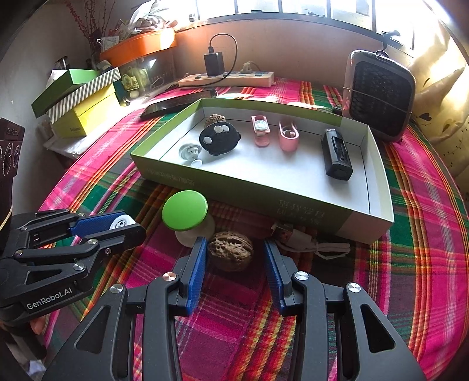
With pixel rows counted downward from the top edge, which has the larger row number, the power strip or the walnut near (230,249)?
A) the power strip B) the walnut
B) the walnut
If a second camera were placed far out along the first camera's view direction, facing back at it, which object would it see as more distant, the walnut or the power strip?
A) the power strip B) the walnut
B) the walnut
